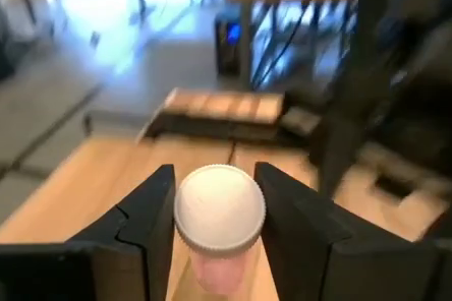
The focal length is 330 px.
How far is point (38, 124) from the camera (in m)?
2.343
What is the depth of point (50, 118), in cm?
240.7
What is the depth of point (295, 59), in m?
2.549
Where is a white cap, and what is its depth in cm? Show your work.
Position in the image: (218, 199)
Endpoints: (219, 165), (219, 255)
Apparent span = 255 - 165 = 90 px
Real span ~ 2.5 cm
Depth = focal length * real span / apparent span = 330 * 2.5 / 90 = 9.2 cm
